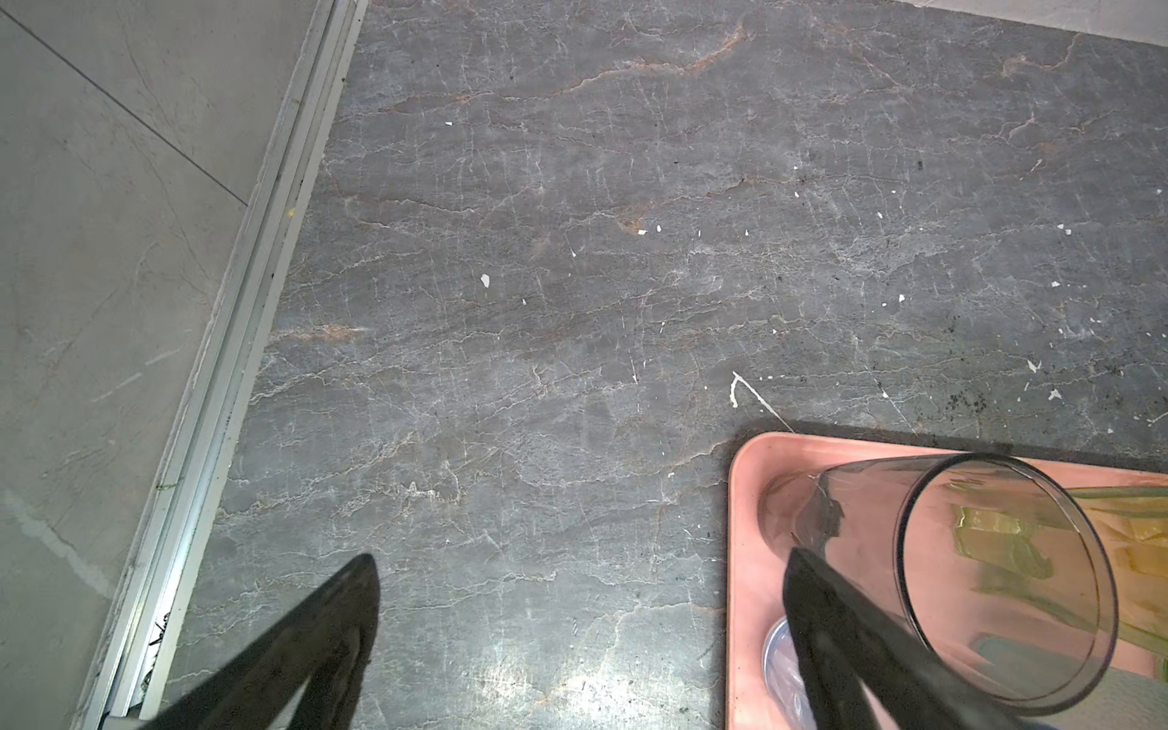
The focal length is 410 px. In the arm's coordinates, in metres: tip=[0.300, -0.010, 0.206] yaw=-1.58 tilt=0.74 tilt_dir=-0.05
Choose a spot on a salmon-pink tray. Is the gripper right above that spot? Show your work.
Salmon-pink tray: pixel (772, 454)
Going straight down, the gripper lands at: (569, 510)
Gap right in the image ~ 0.146 m
Gap up in the image ~ 0.034 m
Image right, in the arm's axes = (cos(yaw), sin(yaw)) = (cos(-1.58), sin(-1.58)) = (-0.009, -1.000)
Image up, in the arm's axes = (-sin(yaw), cos(yaw)) = (1.000, -0.009)
Move = gap right * image right + gap up * image up = 0.146 * (-0.009, -1.000) + 0.034 * (1.000, -0.009) = (0.033, -0.146) m
Goal = tip + move = (0.300, -0.010) + (0.033, -0.146) = (0.333, -0.156) m
Length of the move = sqrt(0.033**2 + (-0.146)**2) = 0.150 m
Lined up (within 0.02 m)? 0.150 >= 0.02, so no
